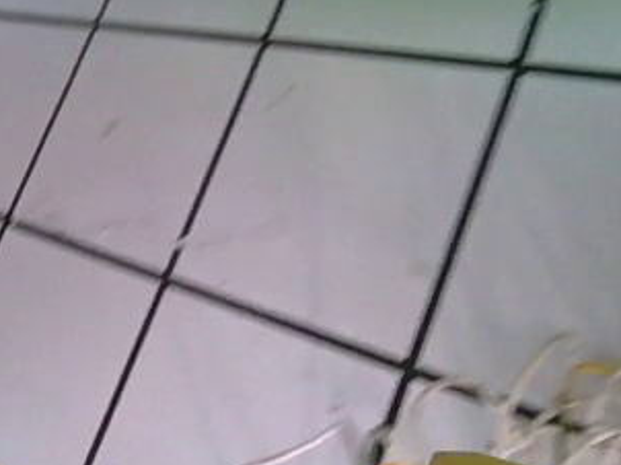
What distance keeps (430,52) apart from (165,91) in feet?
0.369

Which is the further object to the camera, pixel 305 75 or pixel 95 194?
pixel 95 194

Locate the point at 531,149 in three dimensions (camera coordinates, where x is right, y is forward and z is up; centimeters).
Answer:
(6.5, 25.2, 2.5)

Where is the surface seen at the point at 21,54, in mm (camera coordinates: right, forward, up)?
(-144, 387, 89)

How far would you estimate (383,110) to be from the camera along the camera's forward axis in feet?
0.918

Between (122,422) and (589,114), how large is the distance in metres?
0.183

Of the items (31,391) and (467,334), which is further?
(31,391)

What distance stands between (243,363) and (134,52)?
154 millimetres

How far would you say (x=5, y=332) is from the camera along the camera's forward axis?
12.87 inches

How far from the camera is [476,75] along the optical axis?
269 millimetres

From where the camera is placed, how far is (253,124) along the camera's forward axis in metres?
0.304

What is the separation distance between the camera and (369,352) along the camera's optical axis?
253mm

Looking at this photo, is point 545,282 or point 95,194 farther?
point 95,194

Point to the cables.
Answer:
(605,410)

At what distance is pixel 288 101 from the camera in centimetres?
30.0

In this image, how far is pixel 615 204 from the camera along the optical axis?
0.236 metres

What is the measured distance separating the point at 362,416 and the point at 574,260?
7.5 centimetres

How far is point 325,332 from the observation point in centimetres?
26.2
